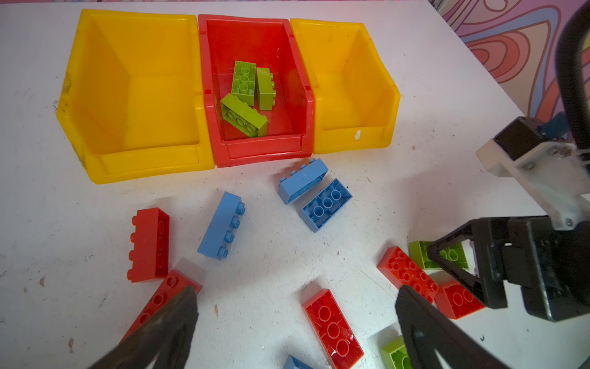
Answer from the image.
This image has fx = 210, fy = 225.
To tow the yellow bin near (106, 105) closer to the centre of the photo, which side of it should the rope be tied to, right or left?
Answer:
right
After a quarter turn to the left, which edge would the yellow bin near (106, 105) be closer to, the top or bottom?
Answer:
bottom
